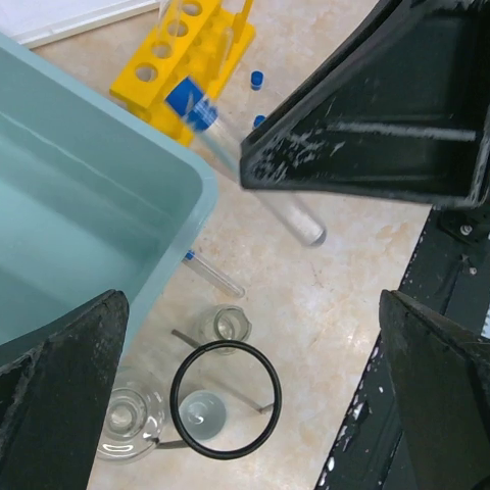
Align with the yellow holed rack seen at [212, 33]: left or right? Use a full sentence.
The side of the gripper that the yellow holed rack is on is the left.

Approach-axis distance from fingertips to the teal bin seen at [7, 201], please. In cm, please. Use a full sentence.
Counting only the direction the gripper points, the teal bin is ahead of the jaw tips by 22.8 cm.

What's the horizontal offset of the teal bin from the tool tip in this view (cm)? Use a full sentence.
The left-right offset of the teal bin with respect to the end effector is 23.9 cm to the left.

